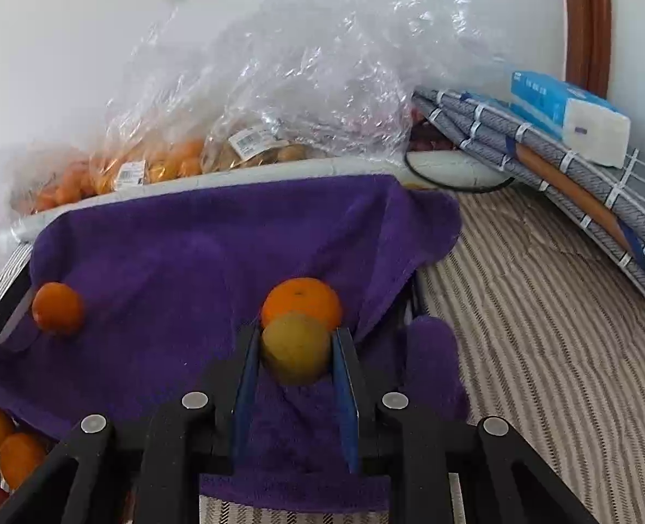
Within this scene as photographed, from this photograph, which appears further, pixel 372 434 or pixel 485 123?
pixel 485 123

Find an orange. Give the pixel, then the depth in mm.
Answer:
(301, 303), 166 mm

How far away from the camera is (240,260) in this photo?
0.230 meters

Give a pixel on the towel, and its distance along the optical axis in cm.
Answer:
(201, 262), 23.6 cm

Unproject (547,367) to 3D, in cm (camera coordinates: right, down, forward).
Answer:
(12.6, 5.9, 15.1)

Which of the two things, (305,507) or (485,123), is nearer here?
(305,507)

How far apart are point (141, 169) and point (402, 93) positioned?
0.942ft

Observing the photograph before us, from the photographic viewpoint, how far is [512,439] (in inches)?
2.43

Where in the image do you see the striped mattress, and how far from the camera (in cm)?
(560, 397), 13.6 cm

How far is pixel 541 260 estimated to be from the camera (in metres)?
0.209

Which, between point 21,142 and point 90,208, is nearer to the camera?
point 90,208

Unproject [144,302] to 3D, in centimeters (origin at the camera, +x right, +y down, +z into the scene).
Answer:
(-12.6, 3.0, 21.6)

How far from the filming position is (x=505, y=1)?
11.72 inches

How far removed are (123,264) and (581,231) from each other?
38.9 cm

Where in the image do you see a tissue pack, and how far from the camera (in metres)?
[566, 114], 0.221 metres

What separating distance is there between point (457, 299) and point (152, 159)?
1.099 ft

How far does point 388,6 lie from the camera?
0.198m

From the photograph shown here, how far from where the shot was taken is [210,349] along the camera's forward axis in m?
0.183

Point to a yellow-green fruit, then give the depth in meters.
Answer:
(297, 353), 0.106 meters

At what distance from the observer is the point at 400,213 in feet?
0.678

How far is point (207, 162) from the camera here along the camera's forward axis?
1.056 feet

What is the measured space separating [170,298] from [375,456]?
19.1 centimetres
